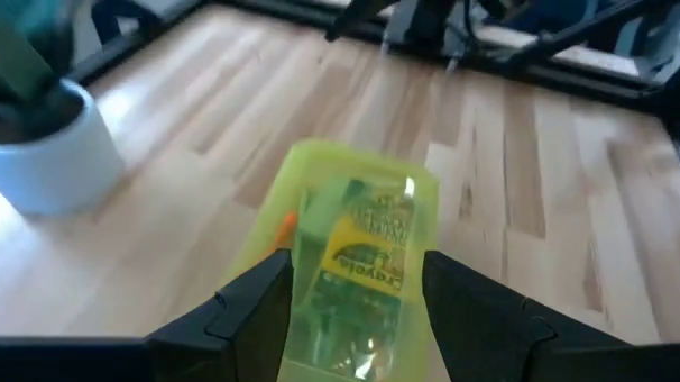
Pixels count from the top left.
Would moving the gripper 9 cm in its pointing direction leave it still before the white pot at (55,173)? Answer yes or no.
yes
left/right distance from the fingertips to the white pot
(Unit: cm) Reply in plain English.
Looks like 22.7 cm left.
